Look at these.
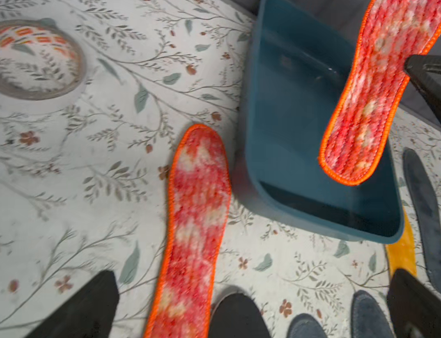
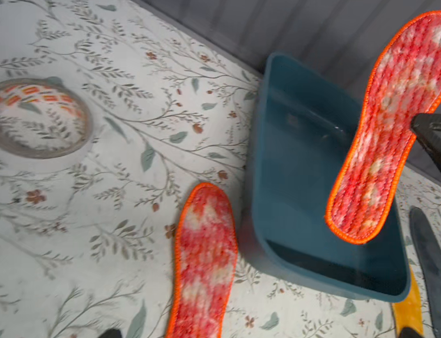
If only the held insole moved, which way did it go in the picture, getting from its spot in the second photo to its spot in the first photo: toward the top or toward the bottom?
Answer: toward the top
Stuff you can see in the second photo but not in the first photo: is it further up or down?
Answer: up
